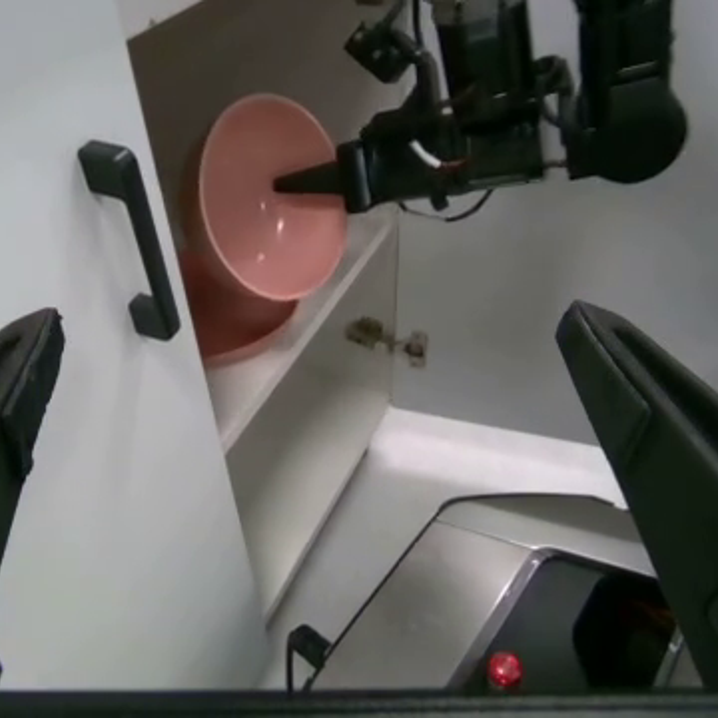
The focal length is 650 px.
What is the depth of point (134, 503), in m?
0.369
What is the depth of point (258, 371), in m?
0.530
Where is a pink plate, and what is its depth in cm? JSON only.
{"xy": [242, 322], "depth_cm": 54.2}
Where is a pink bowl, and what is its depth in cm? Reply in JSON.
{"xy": [268, 238], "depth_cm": 50.8}
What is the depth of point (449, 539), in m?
0.592
